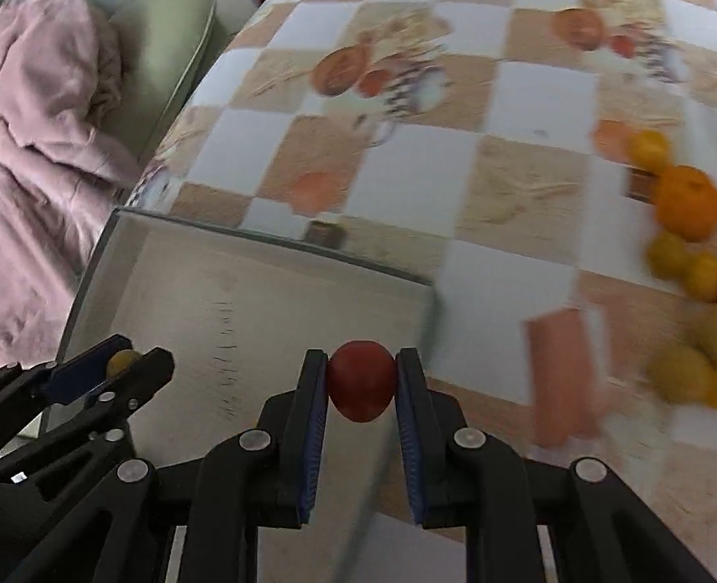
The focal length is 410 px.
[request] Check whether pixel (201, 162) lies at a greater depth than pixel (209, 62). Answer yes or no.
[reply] No.
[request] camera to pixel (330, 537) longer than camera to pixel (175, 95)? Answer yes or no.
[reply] No.
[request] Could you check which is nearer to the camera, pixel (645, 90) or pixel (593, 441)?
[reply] Pixel (593, 441).
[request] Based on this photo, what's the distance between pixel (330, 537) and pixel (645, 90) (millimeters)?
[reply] 296 millimetres.
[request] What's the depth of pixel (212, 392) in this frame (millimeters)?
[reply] 197 millimetres.
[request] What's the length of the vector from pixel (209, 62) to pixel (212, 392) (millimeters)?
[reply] 700 millimetres.
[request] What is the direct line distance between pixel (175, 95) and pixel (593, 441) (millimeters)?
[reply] 747 millimetres.
